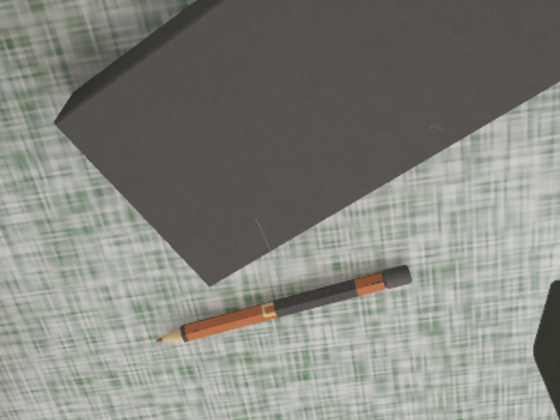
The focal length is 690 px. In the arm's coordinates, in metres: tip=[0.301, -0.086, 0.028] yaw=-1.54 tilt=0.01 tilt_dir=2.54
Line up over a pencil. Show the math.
Pencil: at (291, 305)
Spot straight below the gripper: (264, 56)
Gap right in the image ≈ 0.013 m
Gap up in the image ≈ -0.110 m
Image right, in the arm's axes = (cos(yaw), sin(yaw)) = (cos(-1.54), sin(-1.54)) = (0.031, -1.000)
Image up, in the arm's axes = (-sin(yaw), cos(yaw)) = (1.000, 0.031)
Move = gap right × image right + gap up × image up = 0.013 × (0.031, -1.000) + (-0.110) × (1.000, 0.031) = (-0.110, -0.016) m
Target = tip + move = (0.301, -0.086) + (-0.110, -0.016) = (0.191, -0.102) m
Length of the move = √((-0.110)² + (-0.016)²) = 0.111 m
Lined up to begin with (within 0.02 m)? 0.111 ≥ 0.02, so no
